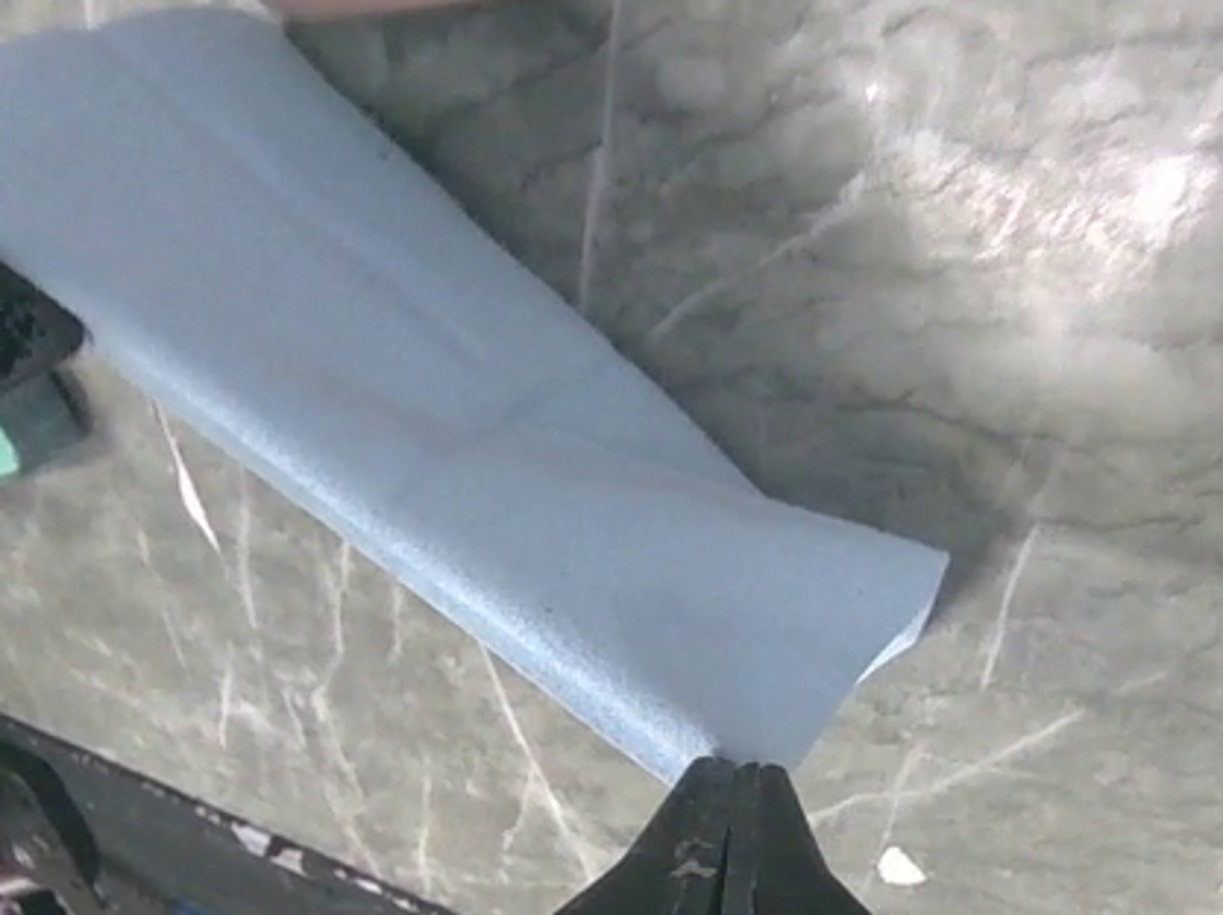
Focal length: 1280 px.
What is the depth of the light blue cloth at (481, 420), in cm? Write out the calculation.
Real size ≈ 12.9 cm
Opposite edges: (0, 46), (840, 700)
Size in pixels = √((840 − 0)² + (700 − 46)²) = 1065 px
Depth = focal length × real size ÷ size in pixels = 1280 × 12.9 ÷ 1065 = 15.5 cm
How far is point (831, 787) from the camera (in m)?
0.224
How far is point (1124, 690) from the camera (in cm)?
17.9
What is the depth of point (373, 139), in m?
0.182
